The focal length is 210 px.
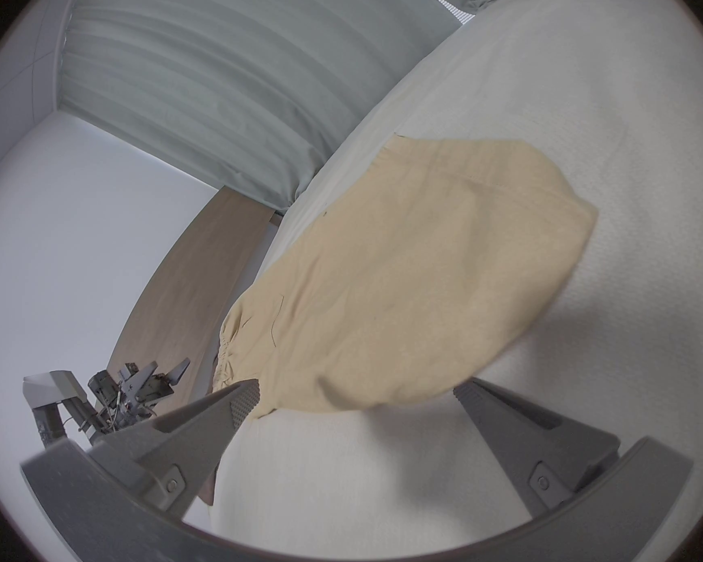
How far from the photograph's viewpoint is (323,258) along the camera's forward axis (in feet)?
0.759

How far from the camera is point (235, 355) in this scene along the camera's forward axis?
1.117 feet

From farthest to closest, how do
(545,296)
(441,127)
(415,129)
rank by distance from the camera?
(415,129)
(441,127)
(545,296)

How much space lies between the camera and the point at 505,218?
0.080 meters

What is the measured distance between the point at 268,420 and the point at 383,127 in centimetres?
53.9

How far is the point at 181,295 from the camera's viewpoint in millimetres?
829

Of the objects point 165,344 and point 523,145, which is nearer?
point 523,145

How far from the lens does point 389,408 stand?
98mm

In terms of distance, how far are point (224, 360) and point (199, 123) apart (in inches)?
51.63

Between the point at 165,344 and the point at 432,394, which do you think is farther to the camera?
the point at 165,344

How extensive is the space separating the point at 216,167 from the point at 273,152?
0.422 m

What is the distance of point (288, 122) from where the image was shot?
87.6 cm

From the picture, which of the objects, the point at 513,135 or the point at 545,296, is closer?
the point at 545,296

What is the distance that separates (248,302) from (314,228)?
19.4 cm

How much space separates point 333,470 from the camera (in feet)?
0.339

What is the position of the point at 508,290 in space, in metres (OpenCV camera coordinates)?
(0.060, 0.004, 0.069)

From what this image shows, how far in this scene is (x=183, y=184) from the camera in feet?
3.462

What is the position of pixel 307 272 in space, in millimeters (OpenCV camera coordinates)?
(-52, -9, 245)

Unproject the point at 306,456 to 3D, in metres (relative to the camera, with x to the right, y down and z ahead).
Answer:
(-0.034, 0.133, 0.129)

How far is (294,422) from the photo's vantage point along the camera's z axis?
164 mm

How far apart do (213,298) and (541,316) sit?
3.728ft

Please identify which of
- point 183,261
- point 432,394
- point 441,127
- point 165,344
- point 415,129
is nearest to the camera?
point 432,394

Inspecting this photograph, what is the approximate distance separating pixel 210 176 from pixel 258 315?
4.211 ft
